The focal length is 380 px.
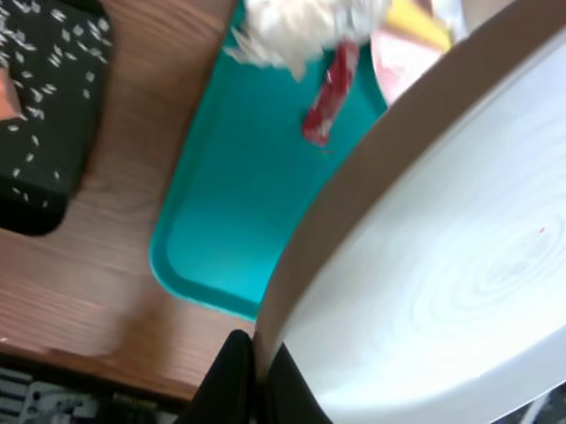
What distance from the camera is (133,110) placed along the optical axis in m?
0.312

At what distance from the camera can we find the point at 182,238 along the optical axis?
34.9cm

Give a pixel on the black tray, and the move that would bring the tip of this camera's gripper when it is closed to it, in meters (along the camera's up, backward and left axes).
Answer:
[6, 177], offset (0.063, -0.211, 0.226)

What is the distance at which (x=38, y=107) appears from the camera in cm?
29.5

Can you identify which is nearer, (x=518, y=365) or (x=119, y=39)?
(x=518, y=365)

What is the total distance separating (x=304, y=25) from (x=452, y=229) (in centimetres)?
20.7

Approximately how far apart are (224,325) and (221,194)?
14.0cm

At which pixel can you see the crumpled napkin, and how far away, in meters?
[307,24], 0.257 meters

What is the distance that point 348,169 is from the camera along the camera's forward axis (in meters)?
0.070

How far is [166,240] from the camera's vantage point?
0.345 metres

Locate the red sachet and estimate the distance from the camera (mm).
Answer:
[328, 91], 318 mm

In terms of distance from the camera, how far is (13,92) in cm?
28.2

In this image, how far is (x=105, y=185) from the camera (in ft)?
1.072

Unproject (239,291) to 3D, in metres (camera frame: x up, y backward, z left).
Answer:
(-0.078, -0.376, 0.043)

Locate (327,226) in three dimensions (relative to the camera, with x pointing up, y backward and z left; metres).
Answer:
(-0.003, -0.068, -0.008)

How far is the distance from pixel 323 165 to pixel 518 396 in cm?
22.8

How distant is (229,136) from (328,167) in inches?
3.71

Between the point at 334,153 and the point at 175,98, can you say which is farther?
the point at 334,153

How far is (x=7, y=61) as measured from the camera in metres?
0.281
